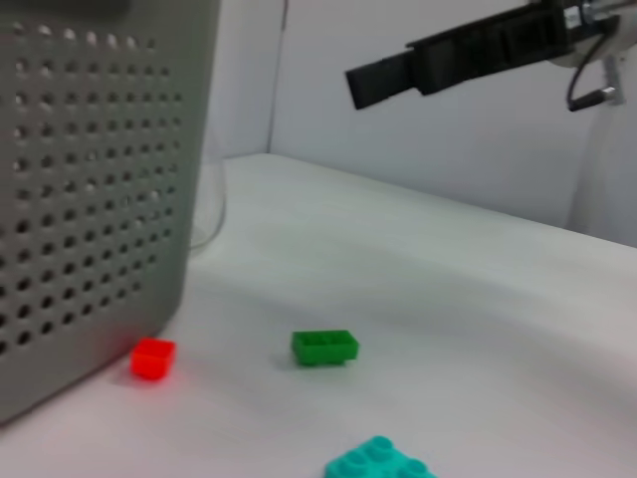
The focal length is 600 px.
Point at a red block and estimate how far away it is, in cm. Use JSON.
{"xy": [152, 359], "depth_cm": 26.6}
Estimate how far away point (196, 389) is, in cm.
27.1
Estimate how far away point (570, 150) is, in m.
0.70
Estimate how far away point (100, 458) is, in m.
0.22
